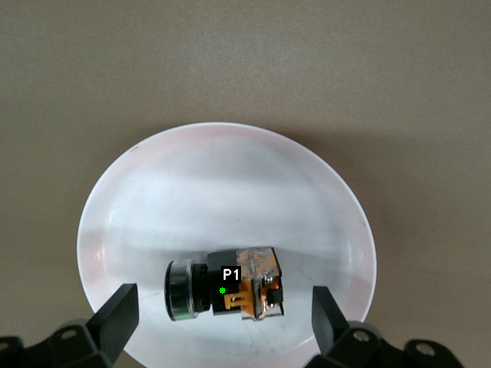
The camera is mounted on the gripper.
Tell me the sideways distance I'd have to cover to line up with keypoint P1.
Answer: Left by 3 millimeters
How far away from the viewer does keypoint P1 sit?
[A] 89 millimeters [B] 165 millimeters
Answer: B
